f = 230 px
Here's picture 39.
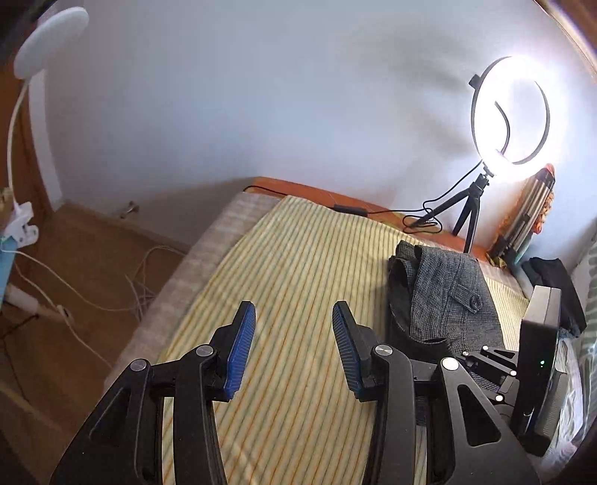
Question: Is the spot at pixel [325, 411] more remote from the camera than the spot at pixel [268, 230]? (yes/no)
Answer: No.

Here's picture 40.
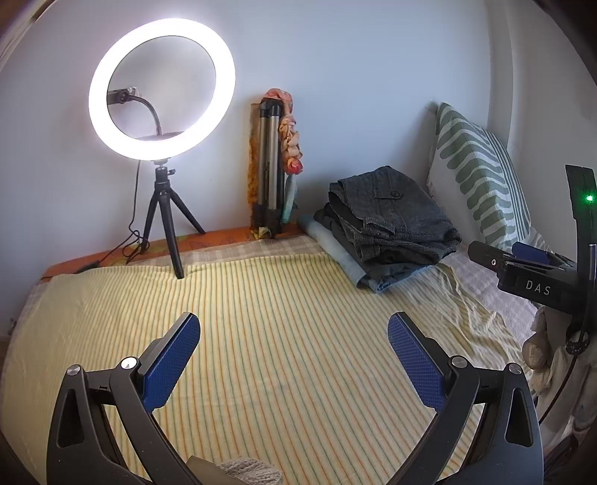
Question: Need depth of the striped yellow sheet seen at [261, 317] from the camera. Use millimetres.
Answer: About 317 millimetres.

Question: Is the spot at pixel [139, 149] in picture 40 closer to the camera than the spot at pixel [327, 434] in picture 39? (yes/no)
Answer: No.

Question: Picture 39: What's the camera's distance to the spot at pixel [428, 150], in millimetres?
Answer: About 383 millimetres.

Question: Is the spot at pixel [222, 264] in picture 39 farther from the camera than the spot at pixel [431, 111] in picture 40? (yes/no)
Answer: No.

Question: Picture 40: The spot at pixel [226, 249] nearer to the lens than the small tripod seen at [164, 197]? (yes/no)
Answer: No.

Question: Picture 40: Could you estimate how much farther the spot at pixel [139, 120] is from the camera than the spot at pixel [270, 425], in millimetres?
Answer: About 102 millimetres.

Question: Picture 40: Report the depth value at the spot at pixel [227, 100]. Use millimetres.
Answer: About 322 millimetres.

